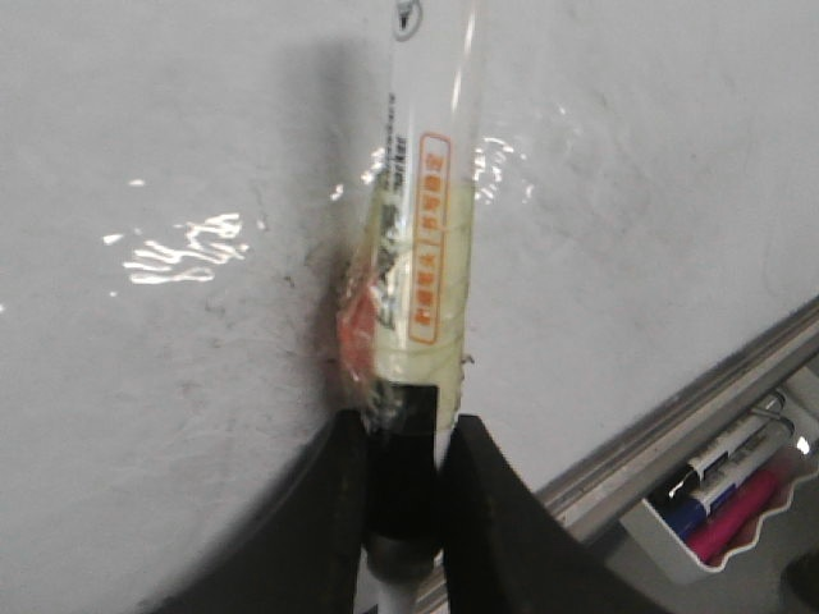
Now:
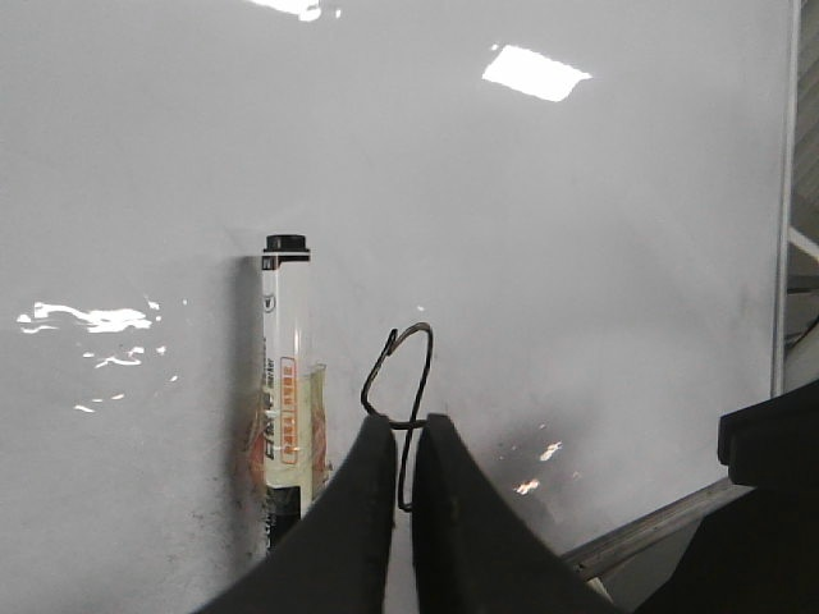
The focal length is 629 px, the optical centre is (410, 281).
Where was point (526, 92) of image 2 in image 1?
out of view
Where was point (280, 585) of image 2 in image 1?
on the gripper
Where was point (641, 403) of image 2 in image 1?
out of view
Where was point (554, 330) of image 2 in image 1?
out of view
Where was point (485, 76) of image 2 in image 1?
out of view
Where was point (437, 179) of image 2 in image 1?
out of view
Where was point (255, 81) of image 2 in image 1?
out of view
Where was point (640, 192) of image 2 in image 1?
out of view
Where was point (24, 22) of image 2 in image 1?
out of view
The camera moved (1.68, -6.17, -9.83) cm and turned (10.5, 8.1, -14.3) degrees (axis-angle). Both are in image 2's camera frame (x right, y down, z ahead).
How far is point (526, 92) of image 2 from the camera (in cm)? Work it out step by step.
In image 1: out of view, so can't triangulate
Depth by eye: about 30.5 cm
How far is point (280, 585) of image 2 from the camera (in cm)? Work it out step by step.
In image 1: it moves with the camera, so can't triangulate
Depth by eye: about 6.5 cm
